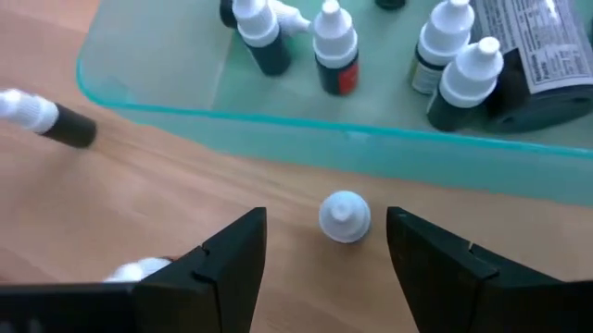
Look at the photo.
> Along the line the hand is pointing, how far ahead of the fingertips does the white-capped bottle at pixel [334, 32] lie? Roughly is fine.
24 millimeters.
> Which way and how far, on each of its three axes, should the hand travel to reach the green translucent tray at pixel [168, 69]? Roughly is fine.
Left by 70 millimeters, up by 50 millimeters, forward by 45 millimeters.
> Point the gripper at the white-capped bottle at pixel [334, 32]: going by the camera picture, up or down?
Up.
